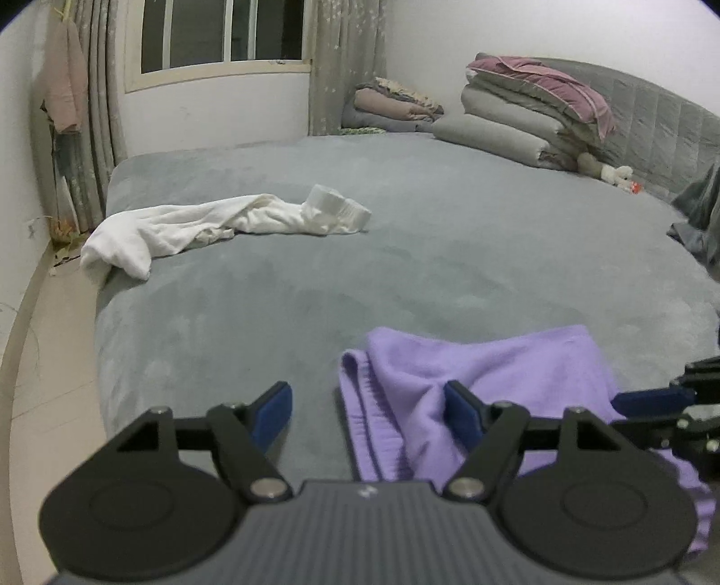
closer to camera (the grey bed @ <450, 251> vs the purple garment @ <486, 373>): The purple garment.
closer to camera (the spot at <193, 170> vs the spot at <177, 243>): The spot at <177, 243>.
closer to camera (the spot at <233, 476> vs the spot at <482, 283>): The spot at <233, 476>.
